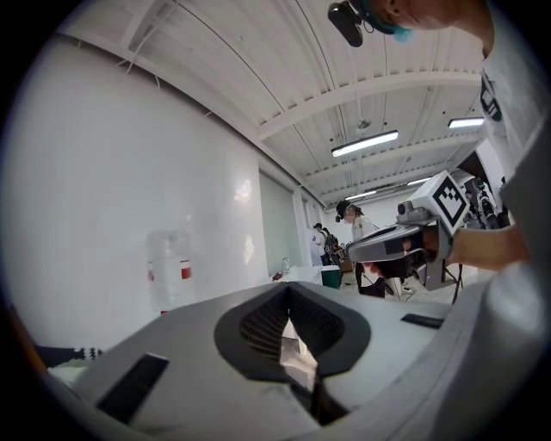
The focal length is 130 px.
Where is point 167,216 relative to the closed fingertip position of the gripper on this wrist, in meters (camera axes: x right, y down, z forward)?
(-0.815, -0.050, 0.627)

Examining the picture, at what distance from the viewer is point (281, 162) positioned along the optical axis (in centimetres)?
236.1

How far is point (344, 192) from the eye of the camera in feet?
14.13

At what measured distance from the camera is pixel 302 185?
3505mm

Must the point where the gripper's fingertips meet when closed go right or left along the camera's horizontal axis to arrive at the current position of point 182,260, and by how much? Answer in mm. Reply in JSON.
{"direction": "left", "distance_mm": 530}

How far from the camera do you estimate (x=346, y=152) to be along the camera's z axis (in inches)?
74.89

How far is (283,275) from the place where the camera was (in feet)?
5.45

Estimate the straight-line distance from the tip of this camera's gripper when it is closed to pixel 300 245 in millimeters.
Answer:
3166

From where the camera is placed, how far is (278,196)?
270.0 centimetres

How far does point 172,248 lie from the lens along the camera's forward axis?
0.54 meters

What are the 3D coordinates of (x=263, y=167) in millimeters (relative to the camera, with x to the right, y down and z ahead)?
(-349, -876, 2239)

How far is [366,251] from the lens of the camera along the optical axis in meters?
0.17

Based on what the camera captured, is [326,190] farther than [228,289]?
Yes

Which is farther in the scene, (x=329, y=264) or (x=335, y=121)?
(x=329, y=264)

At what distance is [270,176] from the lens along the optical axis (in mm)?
2554

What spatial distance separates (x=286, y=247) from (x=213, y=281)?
5.512 ft

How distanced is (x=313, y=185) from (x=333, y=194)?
1.03 meters

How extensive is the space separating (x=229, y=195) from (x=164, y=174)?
660mm

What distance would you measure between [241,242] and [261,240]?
0.34 m

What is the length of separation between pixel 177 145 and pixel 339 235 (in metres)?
5.33

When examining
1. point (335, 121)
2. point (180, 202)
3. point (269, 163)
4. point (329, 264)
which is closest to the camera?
point (180, 202)

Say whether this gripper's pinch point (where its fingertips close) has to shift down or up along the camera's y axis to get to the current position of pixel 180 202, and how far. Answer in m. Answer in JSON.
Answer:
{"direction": "up", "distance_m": 0.155}

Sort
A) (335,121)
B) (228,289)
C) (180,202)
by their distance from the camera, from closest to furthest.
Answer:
(180,202), (228,289), (335,121)

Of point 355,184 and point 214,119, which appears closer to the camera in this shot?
point 214,119

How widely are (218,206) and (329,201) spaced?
4.45 metres

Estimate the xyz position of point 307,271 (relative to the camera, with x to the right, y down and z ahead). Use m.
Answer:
(0.377, 0.831, 1.826)

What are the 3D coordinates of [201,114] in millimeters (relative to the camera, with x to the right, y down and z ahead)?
(-914, -1159, 1105)
